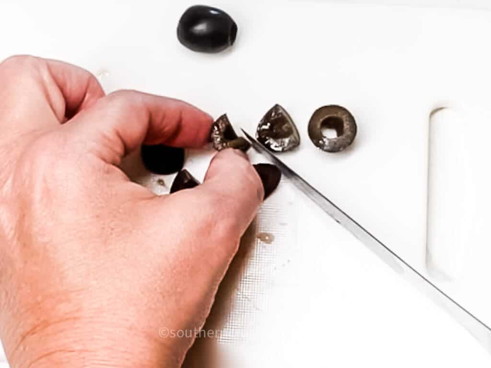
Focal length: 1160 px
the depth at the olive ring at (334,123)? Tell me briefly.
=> I'd say 18.2 inches.
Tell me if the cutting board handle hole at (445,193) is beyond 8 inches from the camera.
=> Yes.
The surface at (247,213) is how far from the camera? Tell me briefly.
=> Roughly 16.6 inches.
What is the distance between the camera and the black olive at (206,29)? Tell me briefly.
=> 18.3 inches from the camera.
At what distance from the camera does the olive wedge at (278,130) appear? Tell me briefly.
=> Roughly 18.0 inches from the viewpoint.
